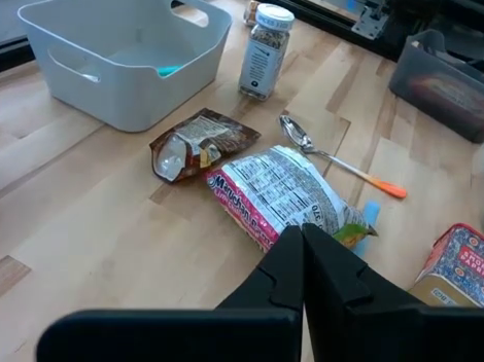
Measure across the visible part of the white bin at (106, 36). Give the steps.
True span ~ 18.7 cm
Edge pixels: (38, 61), (218, 61)
Apparent span = 218 - 38 = 180 px
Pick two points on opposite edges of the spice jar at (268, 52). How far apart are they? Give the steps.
True span ~ 4.5 cm
Edge pixels: (248, 47), (283, 56)
Apparent span = sqrt((283 - 248)**2 + (56 - 47)**2) = 36 px
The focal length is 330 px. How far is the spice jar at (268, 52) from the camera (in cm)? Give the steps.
Distance = focal length * true span / apparent span = 330 * 4.5 / 36 = 41.2 cm
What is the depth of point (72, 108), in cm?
34.6
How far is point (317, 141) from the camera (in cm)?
41.4
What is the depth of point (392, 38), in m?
0.65
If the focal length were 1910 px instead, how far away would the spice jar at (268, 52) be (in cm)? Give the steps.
Distance = focal length * true span / apparent span = 1910 * 4.5 / 36 = 238.8 cm
